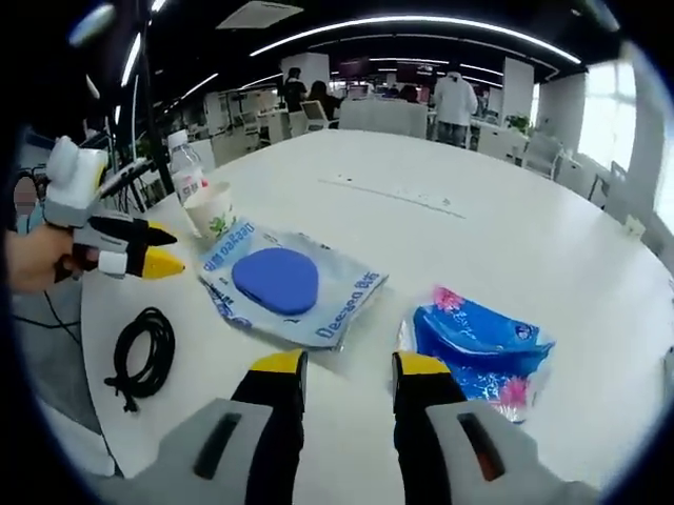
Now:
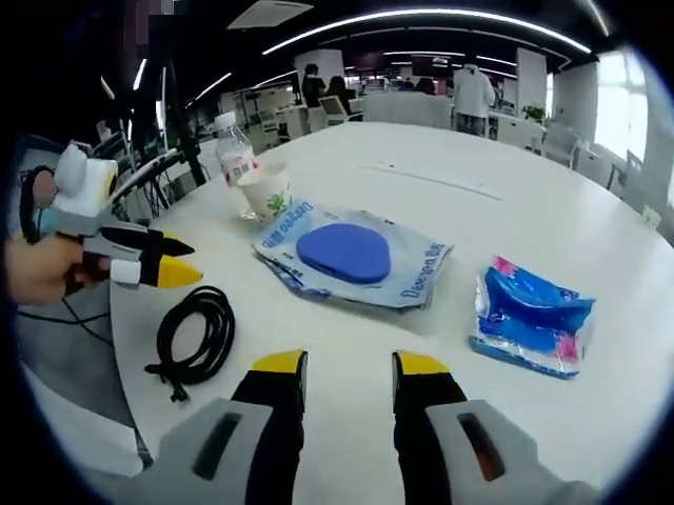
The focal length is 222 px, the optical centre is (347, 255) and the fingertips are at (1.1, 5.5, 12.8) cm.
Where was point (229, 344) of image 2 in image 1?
[169, 364]
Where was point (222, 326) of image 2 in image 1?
[165, 346]
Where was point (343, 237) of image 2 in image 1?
[277, 263]
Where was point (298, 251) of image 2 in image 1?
[233, 277]
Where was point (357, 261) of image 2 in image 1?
[284, 290]
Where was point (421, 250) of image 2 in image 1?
[353, 281]
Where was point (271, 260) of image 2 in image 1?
[209, 284]
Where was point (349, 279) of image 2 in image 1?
[273, 309]
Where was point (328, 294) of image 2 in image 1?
[249, 325]
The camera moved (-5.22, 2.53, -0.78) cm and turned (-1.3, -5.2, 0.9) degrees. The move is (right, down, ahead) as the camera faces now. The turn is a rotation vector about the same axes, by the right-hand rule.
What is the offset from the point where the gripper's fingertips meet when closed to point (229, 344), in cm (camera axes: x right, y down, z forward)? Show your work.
In image 1: (169, 364)
Lens distortion: too large to triangulate
Depth by eye ≈ 16.9 cm
Right of the camera ≈ -10.8 cm
Down from the camera ≈ 8.1 cm
Offset = (right, down, depth) − fingertips = (-10.8, 8.1, 16.9) − (1.1, 5.5, 12.8) = (-11.9, 2.6, 4.1) cm
Between the fingers? no
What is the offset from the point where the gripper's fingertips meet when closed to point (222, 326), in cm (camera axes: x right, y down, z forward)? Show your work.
In image 1: (165, 346)
Lens distortion: too large to triangulate
Depth by eye ≈ 18.0 cm
Right of the camera ≈ -11.9 cm
Down from the camera ≈ 6.8 cm
Offset = (right, down, depth) − fingertips = (-11.9, 6.8, 18.0) − (1.1, 5.5, 12.8) = (-13.0, 1.3, 5.2) cm
Between the fingers? no
